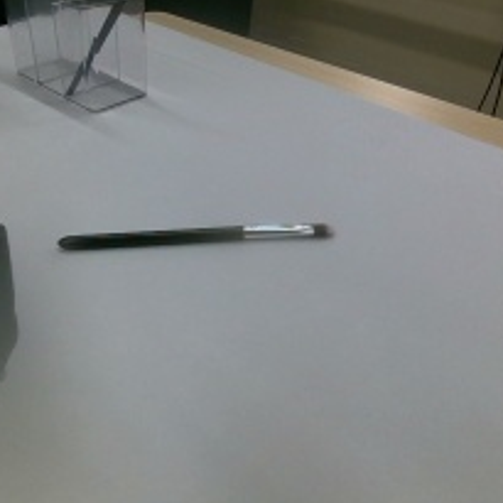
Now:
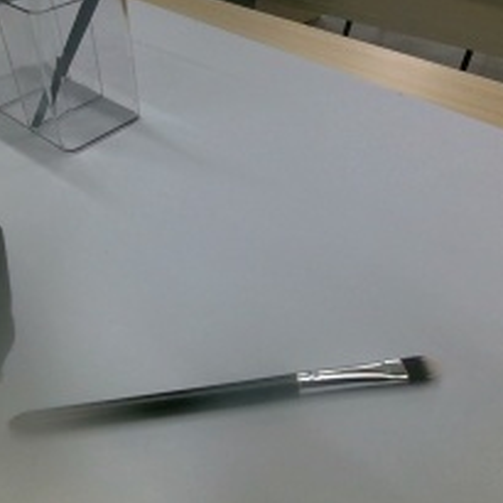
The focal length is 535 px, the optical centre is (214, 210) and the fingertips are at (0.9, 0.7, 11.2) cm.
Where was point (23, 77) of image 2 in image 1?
[61, 64]
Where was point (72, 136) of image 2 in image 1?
[96, 102]
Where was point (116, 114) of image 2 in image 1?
[129, 91]
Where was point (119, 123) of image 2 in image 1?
[131, 97]
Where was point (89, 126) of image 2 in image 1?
[109, 97]
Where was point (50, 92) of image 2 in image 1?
[81, 73]
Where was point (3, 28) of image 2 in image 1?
[56, 20]
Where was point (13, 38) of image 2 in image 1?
[61, 29]
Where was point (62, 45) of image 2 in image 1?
[93, 37]
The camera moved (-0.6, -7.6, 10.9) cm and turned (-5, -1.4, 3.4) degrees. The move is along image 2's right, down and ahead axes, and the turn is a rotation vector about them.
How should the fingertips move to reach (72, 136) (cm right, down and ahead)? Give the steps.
Same point in image 1: (96, 102)
Lens distortion: small
With the camera's turn undone = (96, 102) rotated by (5, 1.4, -3.4) degrees = (100, 60)
Parallax in y = 60 − 136 = -76 px
Pixels from centre = 60 − 210 = -150 px
Depth = (focal length × move down − pixels from centre × move ahead) ÷ parallax = (535 × (-7.6) − (-150) × 10.9) ÷ (-76) = (-4066 − (-1635)) ÷ (-76) = -2431 ÷ (-76) = 32.0 cm
Right of the camera = (x − centre x) × depth ÷ focal length = (72 − 214) × 32.0 ÷ 535 = -8.5 cm
Down from the camera = (y − centre y) × depth ÷ focal length = (136 − 210) × 32.0 ÷ 535 = -4.4 cm
Offset = (right, down, depth) − fingertips = (-8.5, -4.4, 32.0) − (0.9, 0.7, 11.2) = (-9.4, -5.1, 20.8) cm
Between the fingers? no
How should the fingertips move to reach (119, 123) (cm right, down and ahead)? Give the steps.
Same point in image 1: (131, 97)
Lens distortion: small
With the camera's turn undone = (131, 97) rotated by (5, 1.4, -3.4) degrees = (135, 53)
Parallax in y = 53 − 123 = -70 px
Pixels from centre = 53 − 210 = -157 px
Depth = (focal length × move down − pixels from centre × move ahead) ÷ parallax = (535 × (-7.6) − (-157) × 10.9) ÷ (-70) = (-4066 − (-1711.3)) ÷ (-70) = -2354.7 ÷ (-70) = 33.6 cm
Right of the camera = (x − centre x) × depth ÷ focal length = (119 − 214) × 33.6 ÷ 535 = -6.0 cm
Down from the camera = (y − centre y) × depth ÷ focal length = (123 − 210) × 33.6 ÷ 535 = -5.5 cm
Offset = (right, down, depth) − fingertips = (-6.0, -5.5, 33.6) − (0.9, 0.7, 11.2) = (-6.9, -6.2, 22.4) cm
Between the fingers? no
